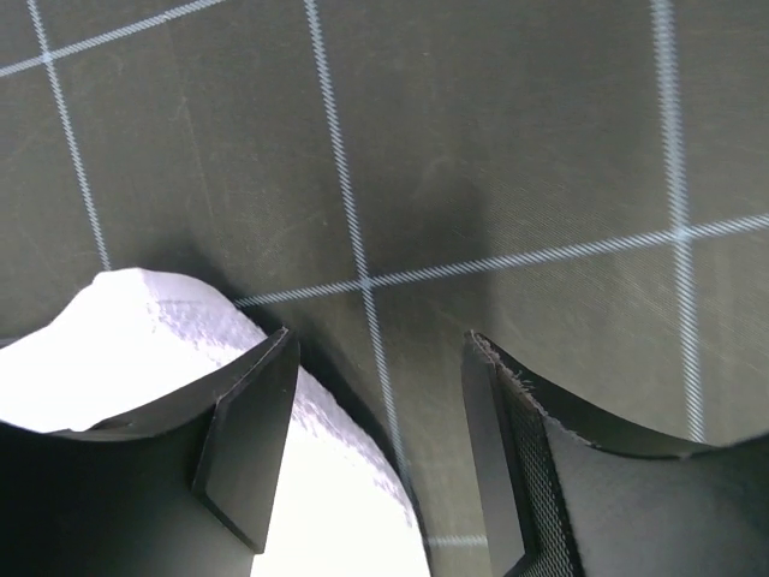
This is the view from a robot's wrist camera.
[request] The white towel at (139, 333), left of the hand or right of it?
[reply] left
[request] How far from the camera would you say the white towel is (inches)?
[reply] 6.3
